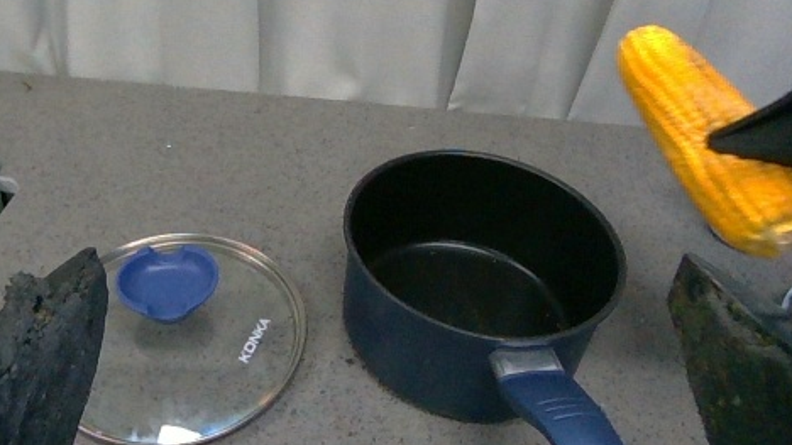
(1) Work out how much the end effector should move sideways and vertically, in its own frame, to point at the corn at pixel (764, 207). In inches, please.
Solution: Move the gripper 7.1 inches right and 3.8 inches down.
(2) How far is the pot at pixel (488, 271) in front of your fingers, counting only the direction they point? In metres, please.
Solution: 0.312 metres in the pointing direction.
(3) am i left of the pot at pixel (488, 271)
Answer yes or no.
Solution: Yes
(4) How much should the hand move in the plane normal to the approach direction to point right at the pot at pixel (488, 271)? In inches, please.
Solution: Aligning the claw with the pot at pixel (488, 271) in the gripper's own frame takes 4.5 inches right and 10.4 inches down.
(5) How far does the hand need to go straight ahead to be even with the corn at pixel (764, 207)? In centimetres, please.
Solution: About 15.7 centimetres, forward only.
